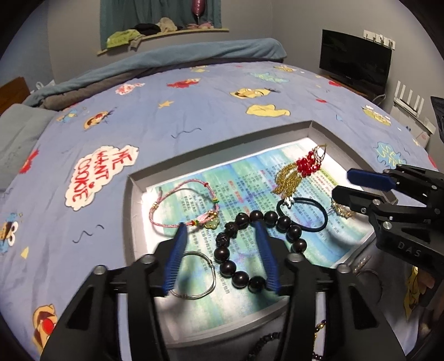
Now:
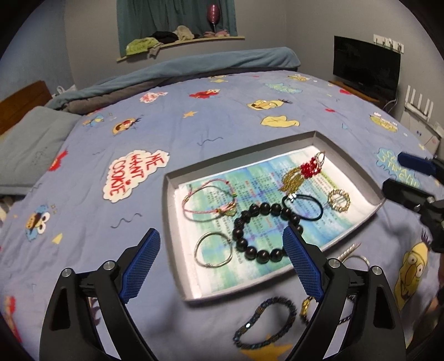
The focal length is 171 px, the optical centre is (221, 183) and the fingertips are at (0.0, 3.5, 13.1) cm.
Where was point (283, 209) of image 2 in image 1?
[279, 218]
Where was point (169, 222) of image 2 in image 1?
[132, 238]
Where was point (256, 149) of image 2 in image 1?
[242, 141]
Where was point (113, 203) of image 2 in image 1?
[76, 211]
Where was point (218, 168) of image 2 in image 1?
[195, 165]
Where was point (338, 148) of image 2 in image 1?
[340, 141]
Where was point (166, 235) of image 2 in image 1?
[127, 256]
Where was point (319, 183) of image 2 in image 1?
[319, 183]
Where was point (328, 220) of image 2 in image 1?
[334, 229]
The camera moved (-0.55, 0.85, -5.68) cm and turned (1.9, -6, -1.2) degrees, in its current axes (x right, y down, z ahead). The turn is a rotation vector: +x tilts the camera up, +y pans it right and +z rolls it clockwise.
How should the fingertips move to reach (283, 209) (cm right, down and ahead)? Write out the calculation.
In image 1: (279, 218)
Lens distortion: small
Without the rotation = (279, 218) rotated by (-1.9, 6, 1.2) degrees = (299, 227)
Parallax in y = 227 - 209 = 18 px
Pixels from centre = 227 - 183 = 44 px
Depth = (focal length * move down - pixels from centre * move ahead) / parallax = (171 * 0.85 - 44 * (-5.68)) / 18 = (145.35 - (-249.92)) / 18 = 395.27 / 18 = 22.0 cm
Right of the camera: about 8.3 cm
Down from the camera: about 3.5 cm
Offset = (right, down, depth) - fingertips = (8.3, 3.5, 22.0) - (0.0, 3.5, 13.1) = (8.3, 0.0, 8.9) cm
Would the fingertips close on that exact spot? no
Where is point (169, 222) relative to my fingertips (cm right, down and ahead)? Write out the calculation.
In image 1: (132, 238)
Lens distortion: too large to triangulate
Depth: about 20.8 cm
Right of the camera: about -6.8 cm
Down from the camera: about 4.9 cm
Offset = (right, down, depth) - fingertips = (-6.8, 4.9, 20.8) - (0.0, 3.5, 13.1) = (-6.8, 1.4, 7.7) cm
Would the fingertips close on that exact spot? no
